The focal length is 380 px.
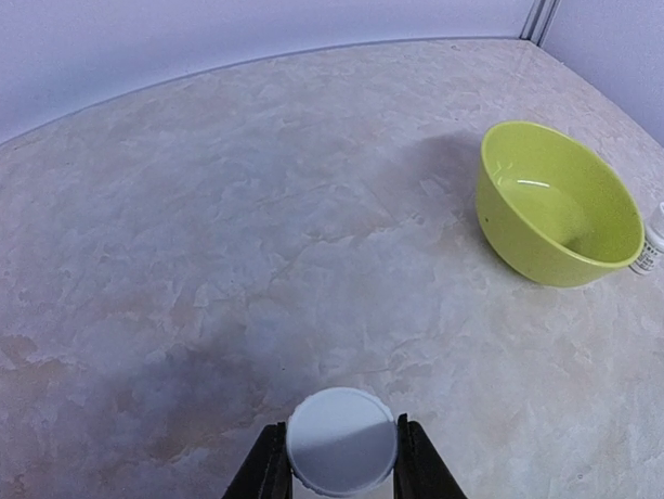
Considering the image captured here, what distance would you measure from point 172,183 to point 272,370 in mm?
132

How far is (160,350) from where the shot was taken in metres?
0.160

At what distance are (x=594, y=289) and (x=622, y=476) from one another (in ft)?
0.393

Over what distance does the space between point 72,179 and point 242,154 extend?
0.398ft

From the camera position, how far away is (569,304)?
19.8 cm

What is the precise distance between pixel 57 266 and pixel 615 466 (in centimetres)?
32.3

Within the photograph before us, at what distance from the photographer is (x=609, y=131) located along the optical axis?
0.343 metres

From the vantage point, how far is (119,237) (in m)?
0.193

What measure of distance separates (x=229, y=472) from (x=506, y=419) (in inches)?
4.97

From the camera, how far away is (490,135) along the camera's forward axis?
20.0cm

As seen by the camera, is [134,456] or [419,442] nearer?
[419,442]

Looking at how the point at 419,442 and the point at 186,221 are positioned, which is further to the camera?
the point at 186,221

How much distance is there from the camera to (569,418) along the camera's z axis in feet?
0.513

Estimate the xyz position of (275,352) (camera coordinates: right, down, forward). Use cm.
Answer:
(-2.5, 4.6, 16.7)

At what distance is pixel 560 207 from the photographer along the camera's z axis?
0.228m

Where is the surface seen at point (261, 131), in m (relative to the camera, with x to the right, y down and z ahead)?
(-0.050, -0.082, 0.258)

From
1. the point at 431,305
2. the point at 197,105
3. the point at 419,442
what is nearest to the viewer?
the point at 419,442

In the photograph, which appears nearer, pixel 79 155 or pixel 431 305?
pixel 431 305

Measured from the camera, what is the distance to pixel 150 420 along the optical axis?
140 mm

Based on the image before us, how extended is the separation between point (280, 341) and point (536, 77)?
0.433 meters

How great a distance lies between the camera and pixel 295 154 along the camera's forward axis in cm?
24.6

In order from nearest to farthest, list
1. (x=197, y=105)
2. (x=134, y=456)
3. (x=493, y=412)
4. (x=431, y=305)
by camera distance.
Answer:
(x=134, y=456) < (x=493, y=412) < (x=431, y=305) < (x=197, y=105)

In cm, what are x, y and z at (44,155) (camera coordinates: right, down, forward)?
(-21.8, -7.1, 22.8)
